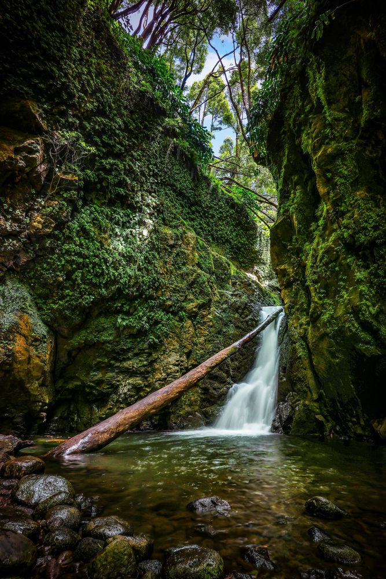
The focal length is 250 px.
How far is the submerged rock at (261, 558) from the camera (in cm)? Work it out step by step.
Opposite edges: (244, 558), (270, 558)
Physical span ≈ 18.9 cm
Span in pixels = 270 - 244 = 26 px
Depth = focal length × physical span / span in pixels = 250 × 18.9 / 26 = 181.7 cm
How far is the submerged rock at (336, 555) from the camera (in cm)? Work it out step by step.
Opposite edges: (317, 550), (360, 557)
Physical span ≈ 32.2 cm
Span in pixels = √((360 - 317)² + (557 - 550)²) = 44 px
Depth = focal length × physical span / span in pixels = 250 × 32.2 / 44 = 183.0 cm
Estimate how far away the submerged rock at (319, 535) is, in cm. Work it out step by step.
Opposite edges: (309, 527), (329, 541)
Physical span ≈ 19.9 cm
Span in pixels = √((329 - 309)² + (541 - 527)²) = 24 px
Depth = focal length × physical span / span in pixels = 250 × 19.9 / 24 = 207.3 cm
